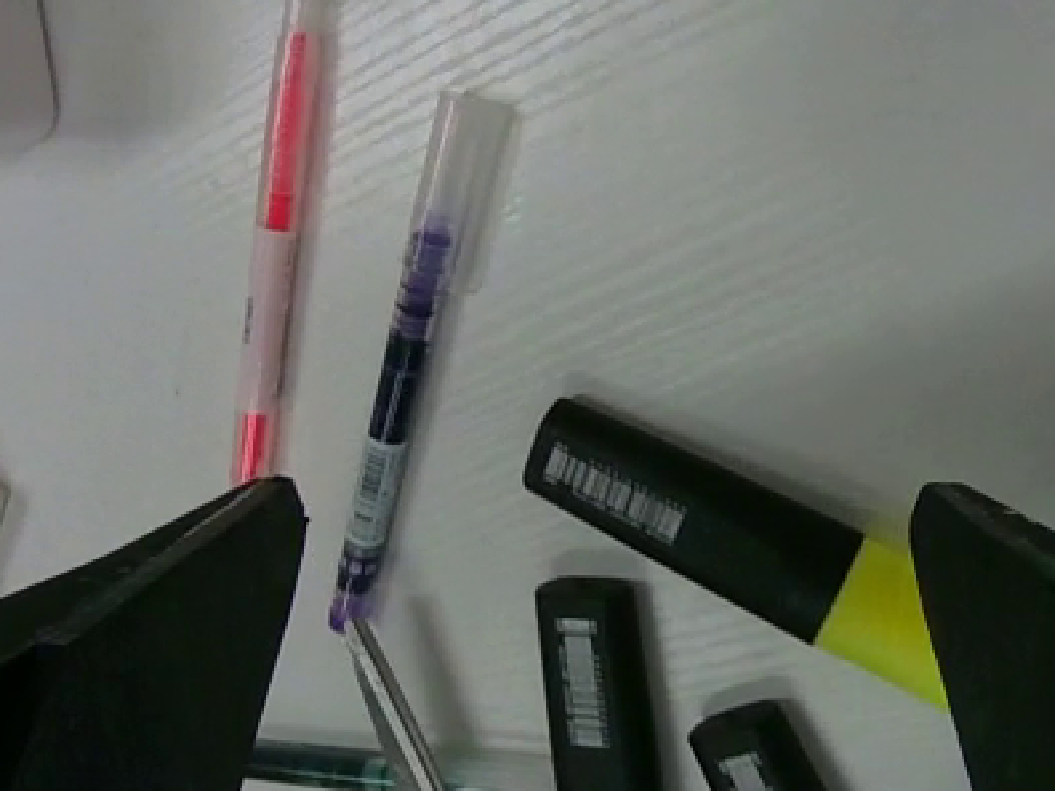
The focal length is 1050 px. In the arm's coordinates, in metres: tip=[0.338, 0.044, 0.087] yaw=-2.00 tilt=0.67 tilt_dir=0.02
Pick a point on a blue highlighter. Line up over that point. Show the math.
Blue highlighter: pixel (606, 763)
Spot straight below the gripper: (733, 360)
Error right in the image ≈ -0.025 m
Error up in the image ≈ -0.096 m
Image right, in the arm's axes = (cos(yaw), sin(yaw)) = (cos(-2.00), sin(-2.00)) = (-0.416, -0.909)
Image up, in the arm's axes = (-sin(yaw), cos(yaw)) = (0.909, -0.416)
Move = error right × image right + error up × image up = -0.025 × (-0.416, -0.909) + (-0.096) × (0.909, -0.416) = (-0.077, 0.063) m
Goal = tip + move = (0.338, 0.044) + (-0.077, 0.063) = (0.261, 0.107) m
Length of the move = √((-0.077)² + 0.063²) = 0.099 m
Lined up before the move (within 0.02 m)? 0.099 ≥ 0.02, so no
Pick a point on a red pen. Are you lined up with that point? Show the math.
Red pen: pixel (299, 67)
Spot straight below the gripper: (733, 360)
Error right in the image ≈ -0.102 m
Error up in the image ≈ 0.062 m
Image right, in the arm's axes = (cos(yaw), sin(yaw)) = (cos(-2.00), sin(-2.00)) = (-0.416, -0.909)
Image up, in the arm's axes = (-sin(yaw), cos(yaw)) = (0.909, -0.416)
Move = error right × image right + error up × image up = -0.102 × (-0.416, -0.909) + 0.062 × (0.909, -0.416) = (0.099, 0.067) m
Goal = tip + move = (0.338, 0.044) + (0.099, 0.067) = (0.437, 0.111) m
Length of the move = √(0.099² + 0.067²) = 0.120 m
Lined up (within 0.02 m)? 0.120 ≥ 0.02, so no
